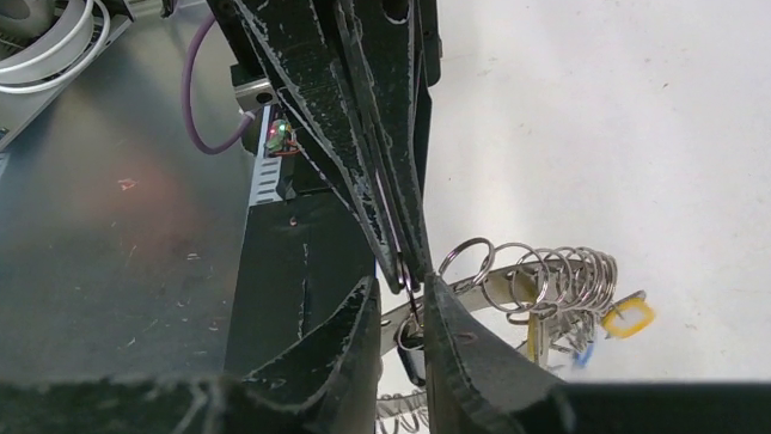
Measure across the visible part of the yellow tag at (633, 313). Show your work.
Real size ≈ 3.5 cm
Edges: (610, 334), (646, 302)
Size in pixels = √((646 − 610)² + (334 − 302)²) = 48 px
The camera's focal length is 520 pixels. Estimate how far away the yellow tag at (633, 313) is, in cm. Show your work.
Depth = focal length × real size / size in pixels = 520 × 3.5 / 48 = 37.9 cm
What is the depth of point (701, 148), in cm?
42.2
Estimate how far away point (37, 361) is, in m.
0.459
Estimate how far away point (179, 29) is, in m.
0.677
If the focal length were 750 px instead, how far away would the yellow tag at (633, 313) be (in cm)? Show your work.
Depth = focal length × real size / size in pixels = 750 × 3.5 / 48 = 54.7 cm
